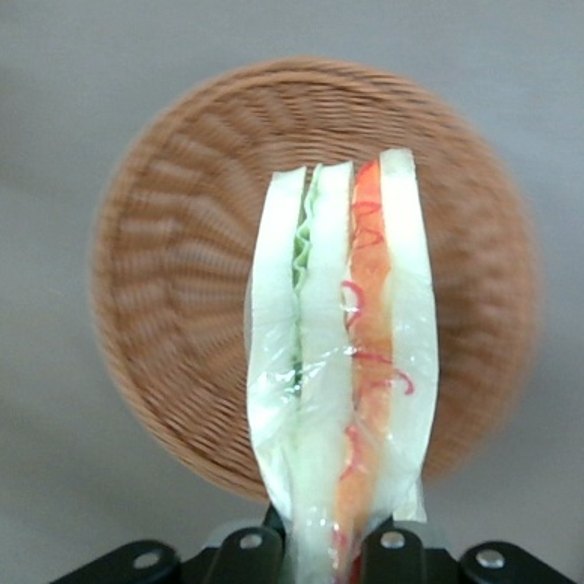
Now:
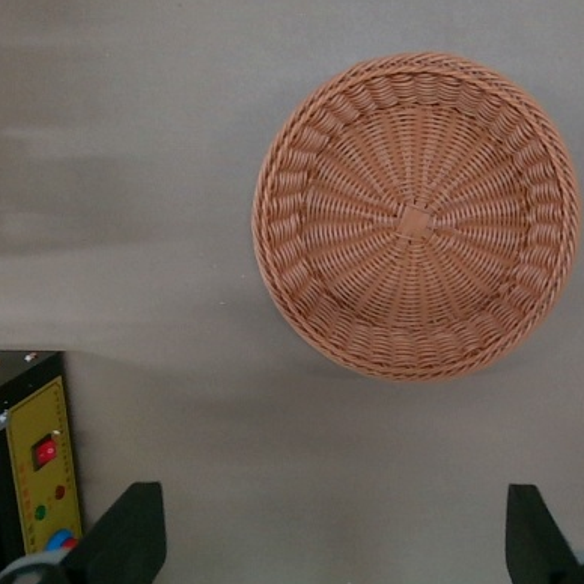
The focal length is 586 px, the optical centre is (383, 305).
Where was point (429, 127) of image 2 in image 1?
hidden
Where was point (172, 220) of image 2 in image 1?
[29, 167]
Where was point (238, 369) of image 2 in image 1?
[46, 378]
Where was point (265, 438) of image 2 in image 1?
[49, 475]
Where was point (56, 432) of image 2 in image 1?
out of view
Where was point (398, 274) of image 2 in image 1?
hidden
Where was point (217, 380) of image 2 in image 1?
[17, 380]
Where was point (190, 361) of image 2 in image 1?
out of view
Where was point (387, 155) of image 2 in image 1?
hidden
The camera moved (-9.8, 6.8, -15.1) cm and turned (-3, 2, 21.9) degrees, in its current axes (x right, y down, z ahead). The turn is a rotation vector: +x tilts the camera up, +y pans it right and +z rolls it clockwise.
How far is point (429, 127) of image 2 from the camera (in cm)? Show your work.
Match in image 1: hidden, so can't triangulate
Depth ≈ 54.7 cm
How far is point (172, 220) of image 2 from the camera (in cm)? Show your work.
Match in image 1: (29, 167)
Lens distortion: small
With the camera's turn undone = (29, 167) rotated by (3, -2, -21.9) degrees = (-35, 283)
Disparity in x = -35 - 172 = -207 px
Pixels from centre = -35 - 383 = -418 px
Depth = (focal length * move right - pixels from centre * move ahead) / disparity = (586 * (-9.8) - (-418) * (-15.1)) / (-207) = (-5742.8 - 6311.8) / (-207) = -12054.6 / (-207) = 58.2 cm
